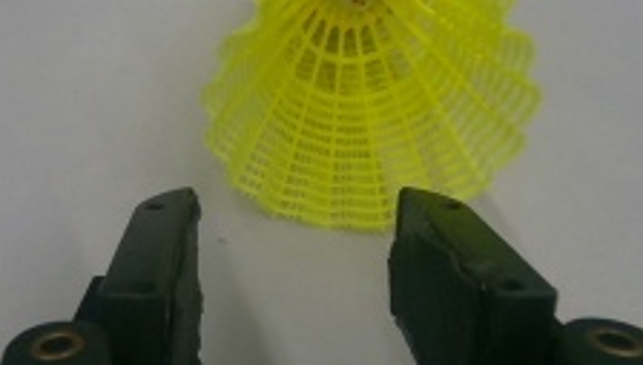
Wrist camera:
What distance separates point column 236, row 10 from the camera? (in inches) Number only.
=> 7.2
How far does the camera sit from point column 116, row 323? (in inches) Number only.
=> 2.7
Can you tell how far point column 331, row 156 is from the camera? (in inches) Number only.
=> 6.1
Next: point column 259, row 320 or point column 380, row 185, which is closer to the camera?
=> point column 259, row 320
Along the viewing direction, how far away is point column 305, row 262? (in inches) Number only.
=> 5.7
Would you say point column 124, row 96 sits under 5 in away from the camera? Reply YES or NO.
=> NO
